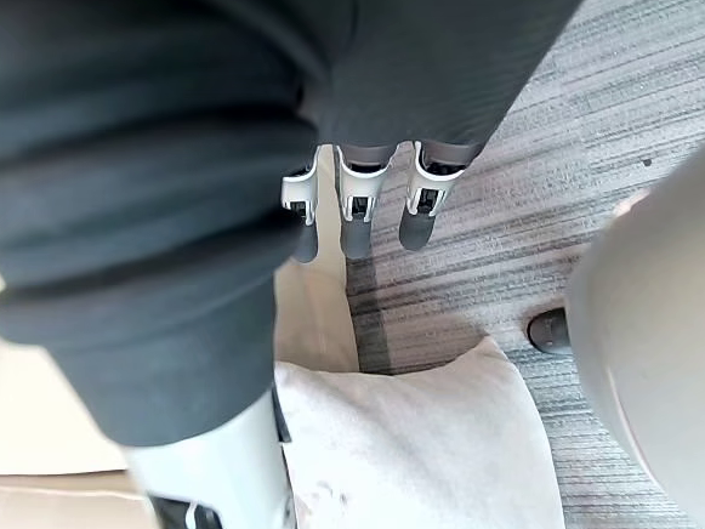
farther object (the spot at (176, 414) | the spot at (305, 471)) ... the spot at (305, 471)
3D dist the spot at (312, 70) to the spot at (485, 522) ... 0.386 meters
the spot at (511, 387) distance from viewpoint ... 0.463 meters
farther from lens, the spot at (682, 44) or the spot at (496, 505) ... the spot at (682, 44)
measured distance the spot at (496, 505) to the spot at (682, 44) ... 0.641 meters
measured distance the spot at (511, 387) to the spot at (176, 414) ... 0.478 meters
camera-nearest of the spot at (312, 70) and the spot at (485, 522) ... the spot at (312, 70)
